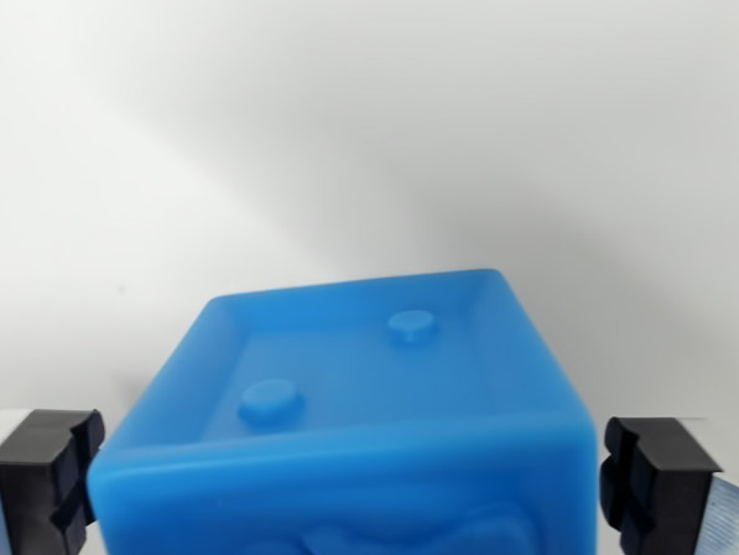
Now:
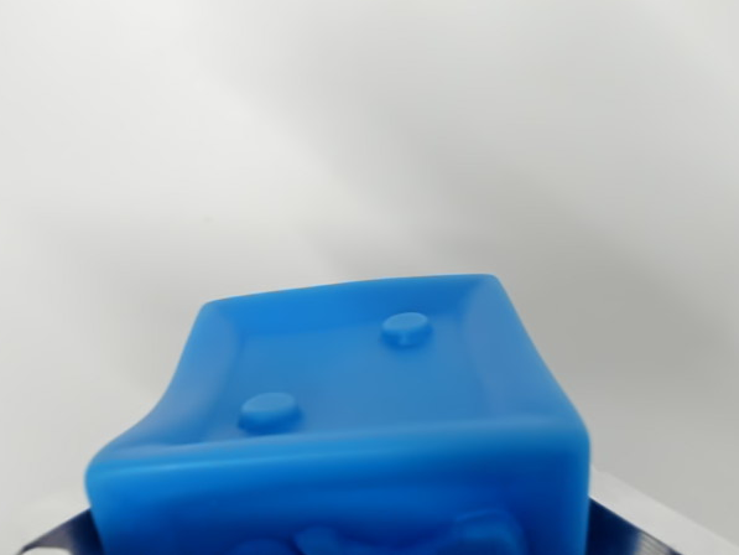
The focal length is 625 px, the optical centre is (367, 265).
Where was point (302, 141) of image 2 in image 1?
[274, 163]
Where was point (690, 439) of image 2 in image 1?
out of view
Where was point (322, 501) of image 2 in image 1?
moved
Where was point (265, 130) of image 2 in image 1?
[211, 144]
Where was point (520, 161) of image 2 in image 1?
[638, 195]
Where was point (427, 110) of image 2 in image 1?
[484, 111]
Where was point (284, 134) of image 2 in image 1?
[242, 150]
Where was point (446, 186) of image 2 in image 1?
[512, 236]
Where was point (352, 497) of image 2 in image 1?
moved
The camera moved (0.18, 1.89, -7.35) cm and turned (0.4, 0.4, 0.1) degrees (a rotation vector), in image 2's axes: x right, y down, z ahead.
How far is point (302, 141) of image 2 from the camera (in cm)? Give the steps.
Same point in image 1: (274, 163)
Lens distortion: small
Corrected for the turn = (274, 163) rotated by (-0.4, -0.4, -0.1) degrees = (269, 168)
Shift in x = 269 - 302 = -33 px
Pixels from centre = 269 - 367 = -98 px
Depth = (focal length * move right - pixels from centre * move ahead) / shift = (625 * 0.18 - (-98) * (-7.35)) / (-33) = (112.5 - 720.3) / (-33) = -607.8 / (-33) = 18.4 cm
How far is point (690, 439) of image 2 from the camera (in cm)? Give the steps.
Same point in image 1: out of view, so can't triangulate
Depth ~ 21.0 cm
